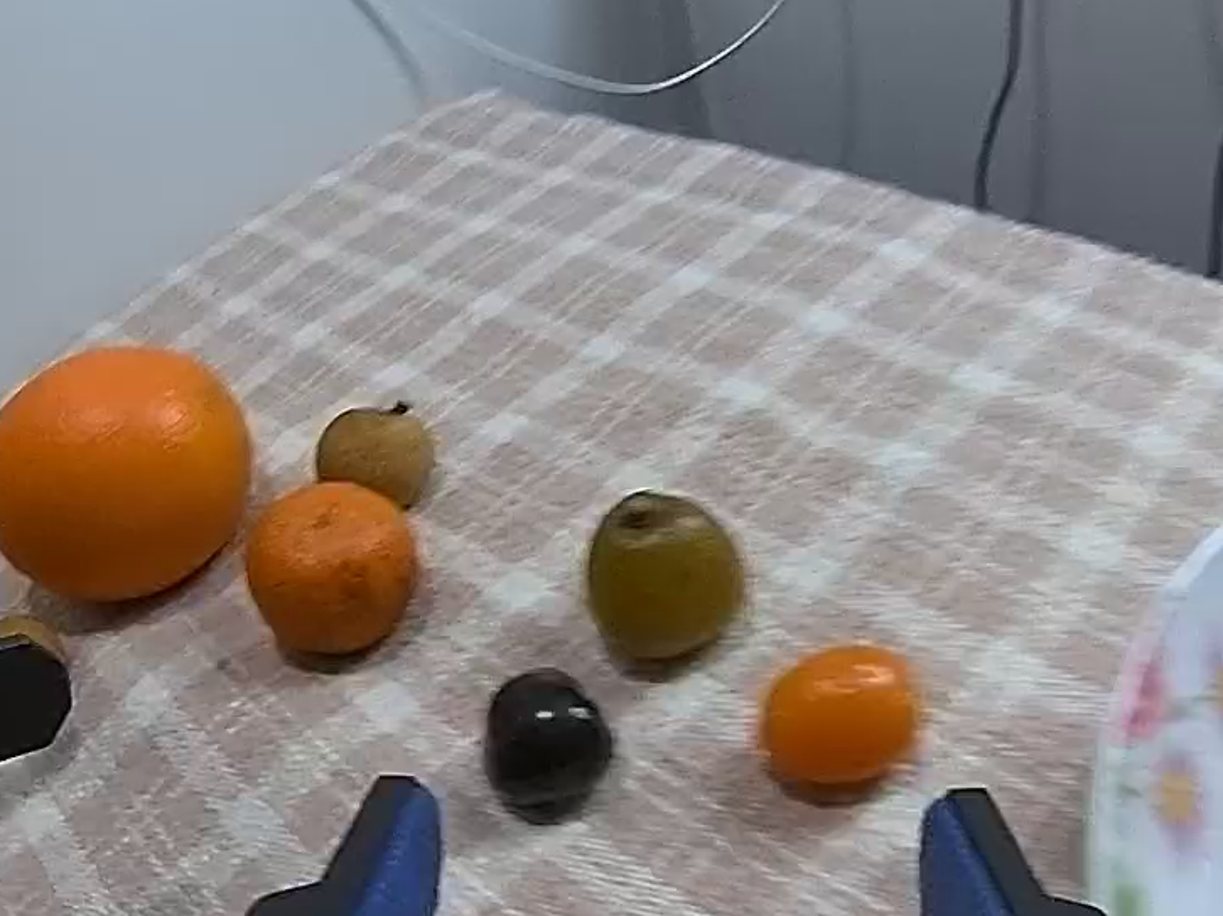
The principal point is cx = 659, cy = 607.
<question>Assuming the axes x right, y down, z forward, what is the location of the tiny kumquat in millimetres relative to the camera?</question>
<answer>(29, 30, 172)</answer>
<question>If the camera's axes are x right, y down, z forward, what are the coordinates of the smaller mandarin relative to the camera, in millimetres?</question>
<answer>(-71, 6, 209)</answer>
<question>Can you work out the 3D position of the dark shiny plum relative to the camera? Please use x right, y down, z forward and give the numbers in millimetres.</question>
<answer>(-21, 35, 179)</answer>
